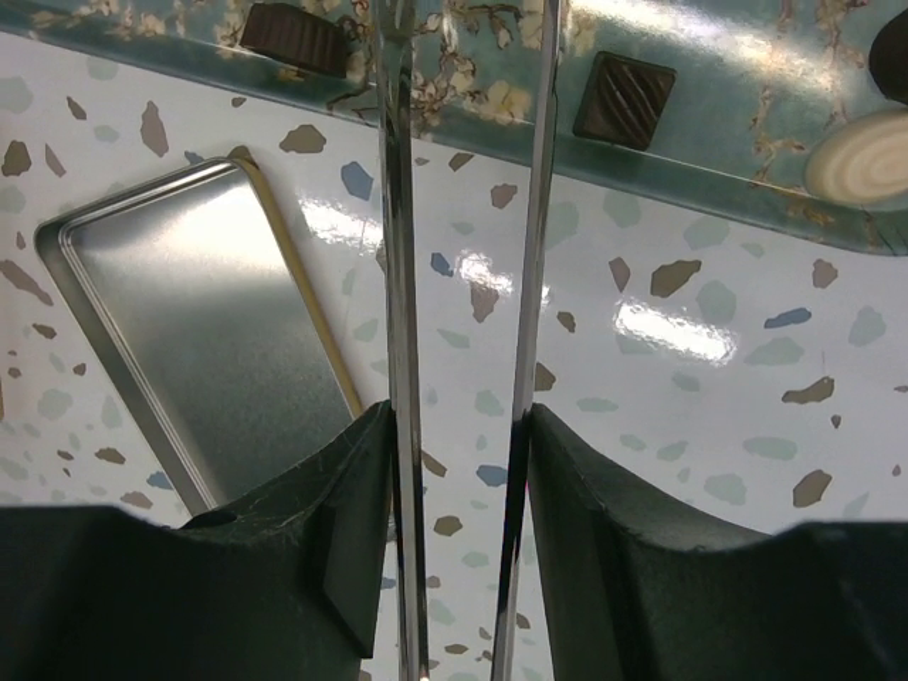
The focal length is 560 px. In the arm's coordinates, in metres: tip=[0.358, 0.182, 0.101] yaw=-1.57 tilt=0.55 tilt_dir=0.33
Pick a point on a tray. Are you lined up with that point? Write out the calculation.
Tray: at (175, 280)
Where the gripper would land: (503, 317)
Gap right in the image ≈ -0.152 m
Gap up in the image ≈ 0.008 m
Image right, in the arm's axes = (cos(yaw), sin(yaw)) = (cos(-1.57), sin(-1.57)) = (0.001, -1.000)
Image up, in the arm's axes = (-sin(yaw), cos(yaw)) = (1.000, 0.001)
Move = gap right * image right + gap up * image up = -0.152 * (0.001, -1.000) + 0.008 * (1.000, 0.001) = (0.008, 0.152) m
Goal = tip + move = (0.358, 0.182) + (0.008, 0.152) = (0.366, 0.334) m
Distance to move = sqrt(0.008^2 + 0.152^2) = 0.152 m
Lined up (within 0.02 m)? 0.152 >= 0.02, so no
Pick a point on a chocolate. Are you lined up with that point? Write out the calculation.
Chocolate: at (629, 91)
Where the gripper would land: (503, 317)
Gap right in the image ≈ 0.040 m
Gap up in the image ≈ 0.083 m
Image right, in the arm's axes = (cos(yaw), sin(yaw)) = (cos(-1.57), sin(-1.57)) = (0.001, -1.000)
Image up, in the arm's axes = (-sin(yaw), cos(yaw)) = (1.000, 0.001)
Move = gap right * image right + gap up * image up = 0.040 * (0.001, -1.000) + 0.083 * (1.000, 0.001) = (0.083, -0.040) m
Goal = tip + move = (0.358, 0.182) + (0.083, -0.040) = (0.441, 0.142) m
Distance to move = sqrt(0.083^2 + (-0.040)^2) = 0.092 m
Lined up (within 0.02 m)? 0.092 >= 0.02, so no
